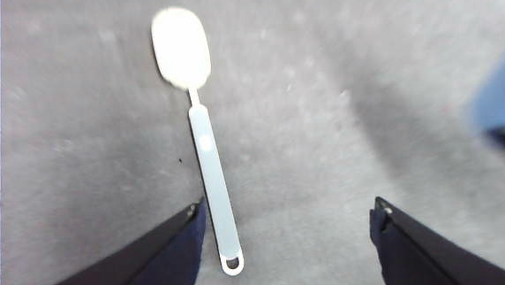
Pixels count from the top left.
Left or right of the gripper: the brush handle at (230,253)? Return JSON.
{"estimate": "left"}

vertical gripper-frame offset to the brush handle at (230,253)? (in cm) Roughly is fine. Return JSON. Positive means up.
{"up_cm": -15}

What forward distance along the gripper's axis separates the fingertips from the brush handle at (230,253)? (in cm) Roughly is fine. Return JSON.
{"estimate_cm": 17}

